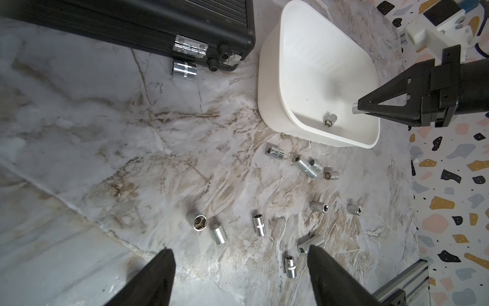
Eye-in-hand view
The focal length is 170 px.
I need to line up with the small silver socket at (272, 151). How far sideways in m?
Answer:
0.045 metres right, approximately.
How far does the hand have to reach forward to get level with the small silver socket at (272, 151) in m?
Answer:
0.168 metres more.
